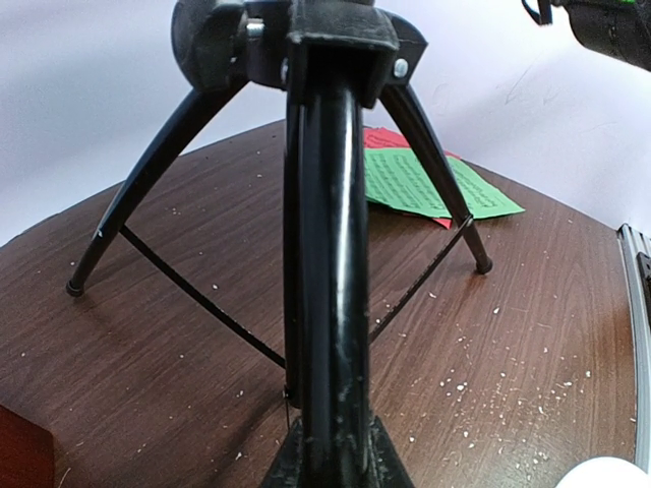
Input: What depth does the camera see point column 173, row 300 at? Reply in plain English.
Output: 285 millimetres.
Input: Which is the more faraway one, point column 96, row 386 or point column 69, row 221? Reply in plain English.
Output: Point column 69, row 221 is deeper.
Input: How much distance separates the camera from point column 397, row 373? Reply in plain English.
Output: Approximately 251 millimetres.
